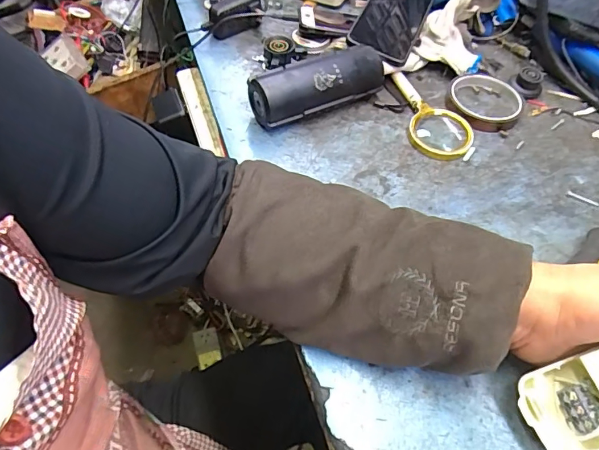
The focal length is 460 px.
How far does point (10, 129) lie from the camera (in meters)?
0.230

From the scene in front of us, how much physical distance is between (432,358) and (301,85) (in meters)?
0.305

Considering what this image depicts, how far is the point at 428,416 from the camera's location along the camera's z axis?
33.0 cm

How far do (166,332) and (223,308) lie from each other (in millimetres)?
170

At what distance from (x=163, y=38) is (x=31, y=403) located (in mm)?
609

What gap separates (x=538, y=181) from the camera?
1.559 feet

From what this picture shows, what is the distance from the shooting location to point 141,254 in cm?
31.5

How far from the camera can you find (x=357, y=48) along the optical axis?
52.5cm

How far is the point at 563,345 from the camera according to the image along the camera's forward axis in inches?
11.83

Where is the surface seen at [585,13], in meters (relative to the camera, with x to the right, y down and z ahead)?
(0.334, -0.246, 0.513)

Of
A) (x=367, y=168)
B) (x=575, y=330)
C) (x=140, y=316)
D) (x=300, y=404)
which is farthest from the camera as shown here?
(x=140, y=316)

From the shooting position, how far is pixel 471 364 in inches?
11.92

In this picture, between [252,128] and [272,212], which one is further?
[252,128]

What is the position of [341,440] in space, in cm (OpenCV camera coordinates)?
(2.9, 14.7, 31.8)

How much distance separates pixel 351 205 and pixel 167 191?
12.9cm

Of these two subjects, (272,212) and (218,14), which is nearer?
(272,212)

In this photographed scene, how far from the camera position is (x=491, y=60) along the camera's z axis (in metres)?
0.593

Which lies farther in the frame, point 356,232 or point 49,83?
point 356,232

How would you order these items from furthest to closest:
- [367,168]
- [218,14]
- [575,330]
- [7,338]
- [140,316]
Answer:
[140,316] → [218,14] → [367,168] → [575,330] → [7,338]

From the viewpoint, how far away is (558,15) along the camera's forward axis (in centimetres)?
53.2

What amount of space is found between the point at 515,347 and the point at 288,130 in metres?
0.307

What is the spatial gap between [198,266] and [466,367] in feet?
0.654

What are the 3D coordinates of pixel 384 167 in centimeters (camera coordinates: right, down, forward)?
(8.9, -6.1, 47.5)
